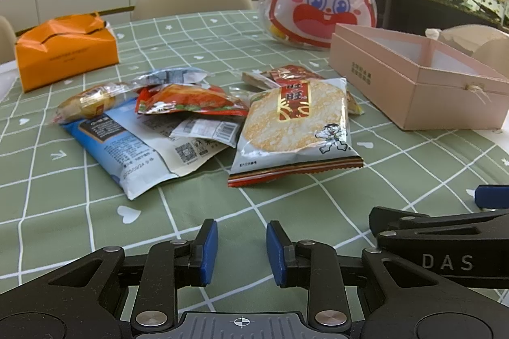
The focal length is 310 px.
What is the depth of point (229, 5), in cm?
87.9
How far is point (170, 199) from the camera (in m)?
0.191
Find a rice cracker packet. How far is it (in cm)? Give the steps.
Location: (297, 128)
Edges: (239, 138), (348, 120)
Apparent size = √((348 - 239)² + (138 - 120)²) = 110 px
Real size ≈ 7.7 cm
Distance = focal length × real size / apparent size = 310 × 7.7 / 110 = 21.7 cm
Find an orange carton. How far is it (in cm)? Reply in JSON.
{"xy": [71, 45], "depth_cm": 35.9}
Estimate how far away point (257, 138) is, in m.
0.210
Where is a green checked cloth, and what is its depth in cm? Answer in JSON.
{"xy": [33, 203], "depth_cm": 18.0}
